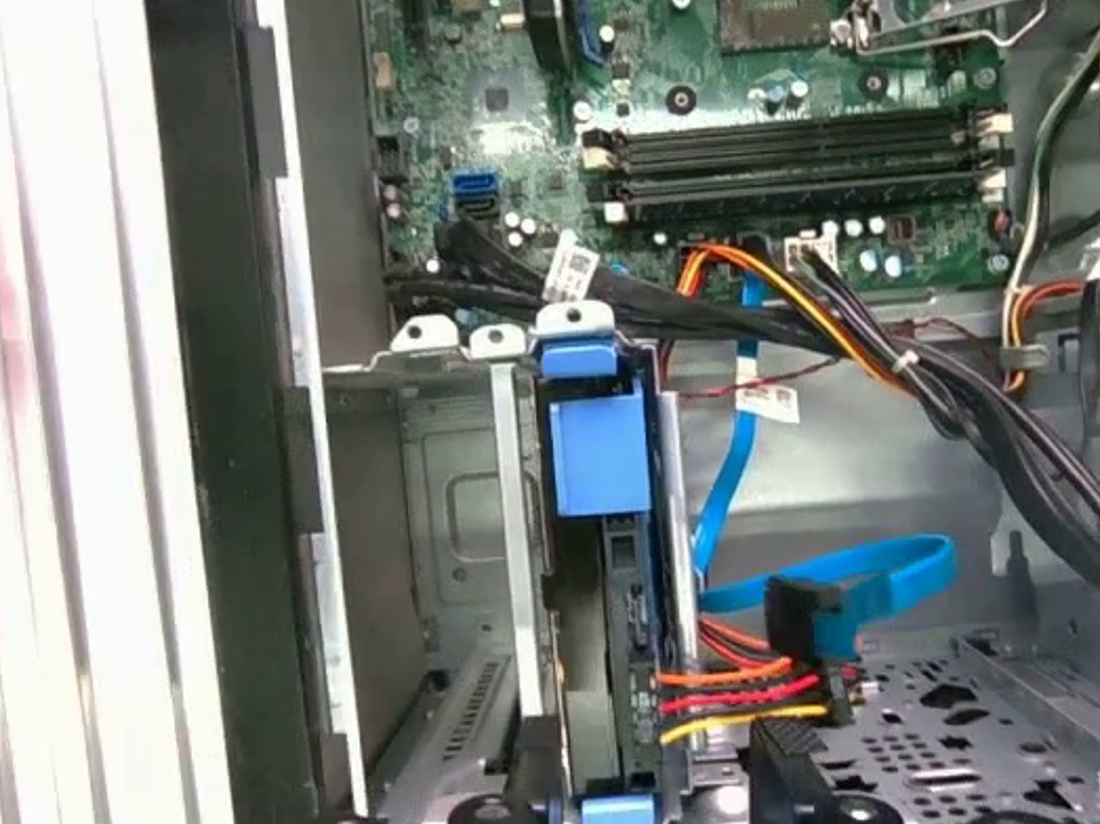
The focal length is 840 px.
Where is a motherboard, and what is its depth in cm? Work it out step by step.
Location: (650, 87)
Opposite edges: (373, 104), (1002, 104)
Apparent span = 1002 - 373 = 629 px
Real span ≈ 24.5 cm
Distance from the camera = focal length × real span / apparent span = 840 × 24.5 / 629 = 32.7 cm
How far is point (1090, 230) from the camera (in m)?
0.335
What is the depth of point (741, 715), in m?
0.195
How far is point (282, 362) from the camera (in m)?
0.177
